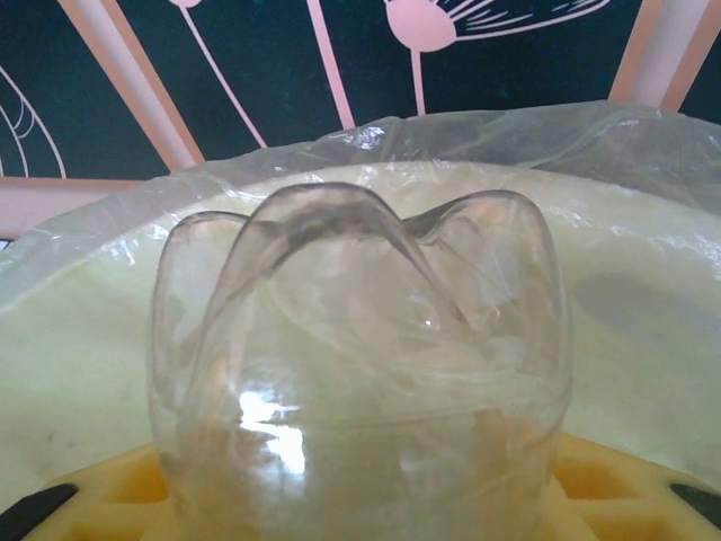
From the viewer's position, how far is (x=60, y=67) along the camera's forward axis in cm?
33.4

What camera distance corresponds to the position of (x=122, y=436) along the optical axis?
0.12 meters

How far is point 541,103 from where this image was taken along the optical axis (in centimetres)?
28.6

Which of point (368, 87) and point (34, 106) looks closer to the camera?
point (368, 87)

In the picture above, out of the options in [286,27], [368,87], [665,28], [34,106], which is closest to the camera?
[665,28]

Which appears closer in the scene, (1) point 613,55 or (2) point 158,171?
(1) point 613,55

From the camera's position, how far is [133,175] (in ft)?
1.39

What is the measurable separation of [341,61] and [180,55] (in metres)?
0.12

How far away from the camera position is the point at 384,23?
26.2 centimetres

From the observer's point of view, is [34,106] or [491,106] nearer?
[491,106]

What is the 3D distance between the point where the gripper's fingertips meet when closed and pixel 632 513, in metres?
0.05

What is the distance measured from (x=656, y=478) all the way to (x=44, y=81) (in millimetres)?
447

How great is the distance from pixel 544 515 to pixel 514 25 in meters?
0.27

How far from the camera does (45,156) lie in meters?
0.42

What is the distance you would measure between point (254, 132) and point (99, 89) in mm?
124

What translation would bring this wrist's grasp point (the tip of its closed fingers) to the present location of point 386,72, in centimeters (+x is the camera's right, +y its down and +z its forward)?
(1.5, -16.6, 19.6)

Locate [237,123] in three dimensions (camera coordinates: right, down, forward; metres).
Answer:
(-0.096, -0.119, 0.347)

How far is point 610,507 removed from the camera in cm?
5.7

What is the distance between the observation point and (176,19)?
0.28 meters

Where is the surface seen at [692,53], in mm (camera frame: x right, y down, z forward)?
(185, -123, 245)

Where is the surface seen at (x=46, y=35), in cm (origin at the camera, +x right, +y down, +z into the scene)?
(-22.2, -17.0, 31.3)

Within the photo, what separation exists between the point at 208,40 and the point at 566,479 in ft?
1.05

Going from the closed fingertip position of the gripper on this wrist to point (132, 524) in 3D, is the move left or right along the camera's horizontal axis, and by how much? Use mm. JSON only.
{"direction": "left", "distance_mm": 32}

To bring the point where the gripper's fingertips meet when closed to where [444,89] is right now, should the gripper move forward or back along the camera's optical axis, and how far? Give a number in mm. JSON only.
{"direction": "forward", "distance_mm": 198}

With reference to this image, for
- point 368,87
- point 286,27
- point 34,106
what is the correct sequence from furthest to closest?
point 34,106
point 368,87
point 286,27

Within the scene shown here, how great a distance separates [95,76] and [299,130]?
0.16 metres

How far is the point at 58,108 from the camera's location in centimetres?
36.9
